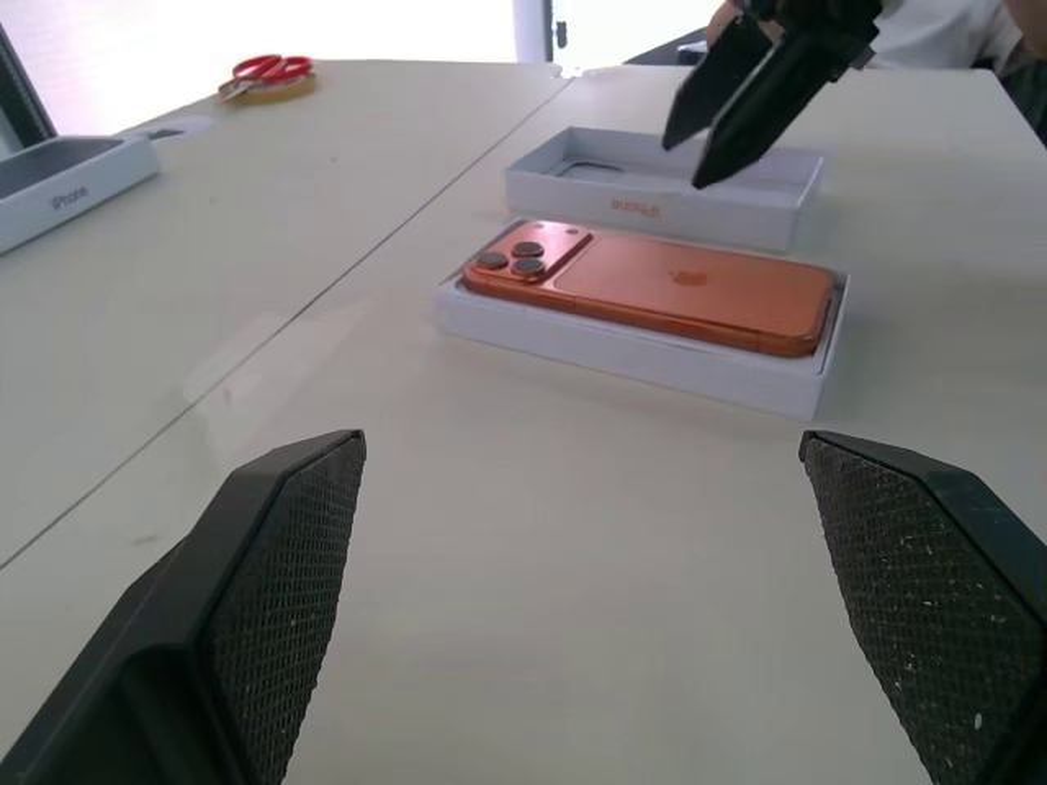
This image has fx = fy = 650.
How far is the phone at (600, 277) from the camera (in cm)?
28.4
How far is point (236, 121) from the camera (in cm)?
64.6
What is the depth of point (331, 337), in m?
0.317
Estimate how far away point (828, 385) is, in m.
0.258
